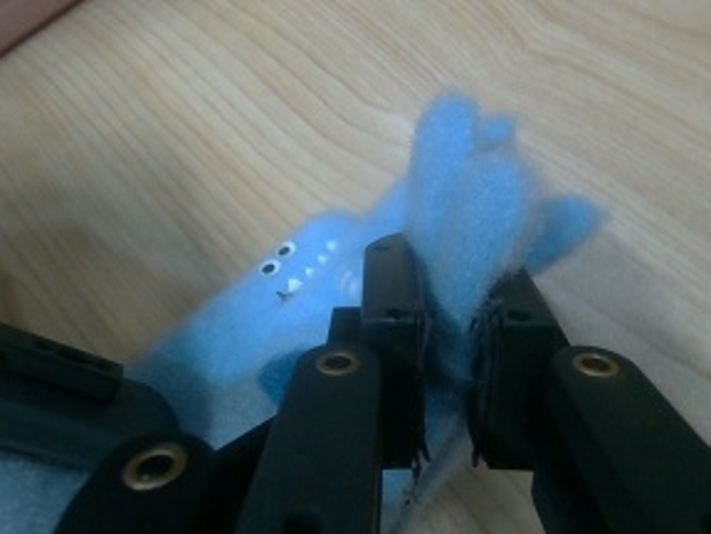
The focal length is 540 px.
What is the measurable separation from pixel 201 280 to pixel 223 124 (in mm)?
59

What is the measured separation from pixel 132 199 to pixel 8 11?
107mm

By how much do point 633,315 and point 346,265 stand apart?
74 millimetres

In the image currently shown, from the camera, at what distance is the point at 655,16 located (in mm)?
170

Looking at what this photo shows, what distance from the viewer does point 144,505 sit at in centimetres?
5.1

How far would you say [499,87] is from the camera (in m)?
0.17

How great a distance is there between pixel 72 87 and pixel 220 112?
68 millimetres

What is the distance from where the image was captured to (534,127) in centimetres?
16.2

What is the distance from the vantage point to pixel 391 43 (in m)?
0.19

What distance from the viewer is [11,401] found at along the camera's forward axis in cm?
9.5

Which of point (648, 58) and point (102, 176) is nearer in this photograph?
point (648, 58)

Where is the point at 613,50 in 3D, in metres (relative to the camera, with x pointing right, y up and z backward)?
(0.084, 0.070, -0.168)

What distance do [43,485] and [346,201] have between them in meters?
0.11

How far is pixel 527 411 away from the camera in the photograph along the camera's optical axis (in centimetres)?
7.6

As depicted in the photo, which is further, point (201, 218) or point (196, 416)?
point (201, 218)

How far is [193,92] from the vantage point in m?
0.20

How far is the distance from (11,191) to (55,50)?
0.07m

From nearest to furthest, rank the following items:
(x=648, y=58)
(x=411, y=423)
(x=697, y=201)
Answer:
(x=411, y=423), (x=697, y=201), (x=648, y=58)

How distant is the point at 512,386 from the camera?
76mm

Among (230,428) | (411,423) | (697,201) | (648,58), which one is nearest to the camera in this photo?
(411,423)

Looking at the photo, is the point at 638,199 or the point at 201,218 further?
the point at 201,218

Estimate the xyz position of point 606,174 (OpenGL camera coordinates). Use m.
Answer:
(0.073, 0.027, -0.151)

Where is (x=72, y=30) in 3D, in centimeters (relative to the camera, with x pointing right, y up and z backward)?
(-11.8, 9.9, -22.8)
